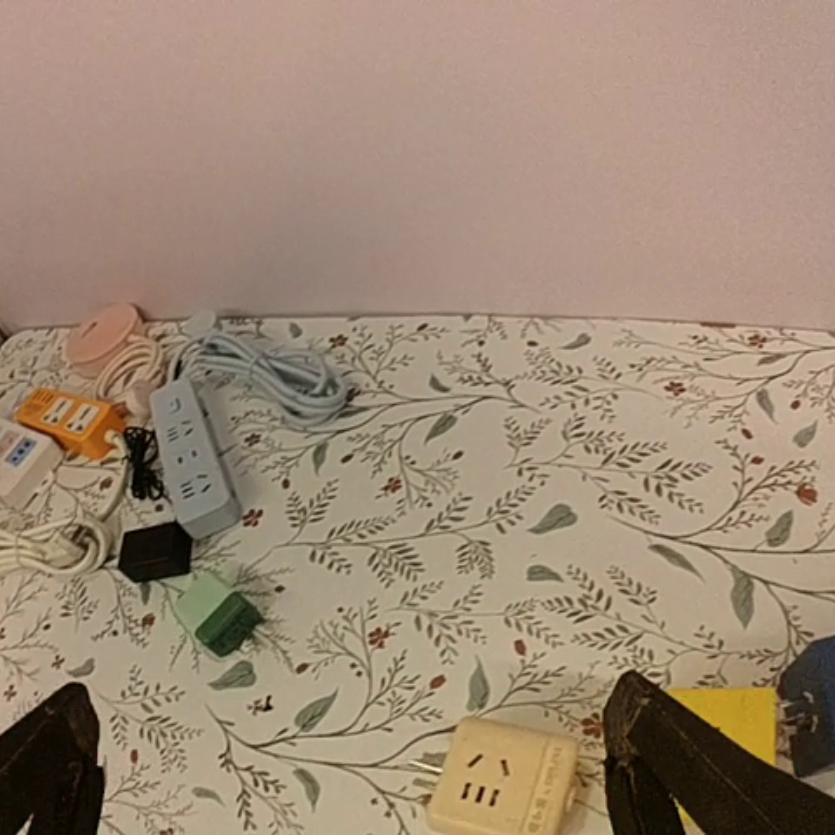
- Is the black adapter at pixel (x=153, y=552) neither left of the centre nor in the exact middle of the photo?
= no
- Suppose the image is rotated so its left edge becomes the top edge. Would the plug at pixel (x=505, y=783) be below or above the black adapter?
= below
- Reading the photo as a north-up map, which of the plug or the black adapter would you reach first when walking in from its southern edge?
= the plug
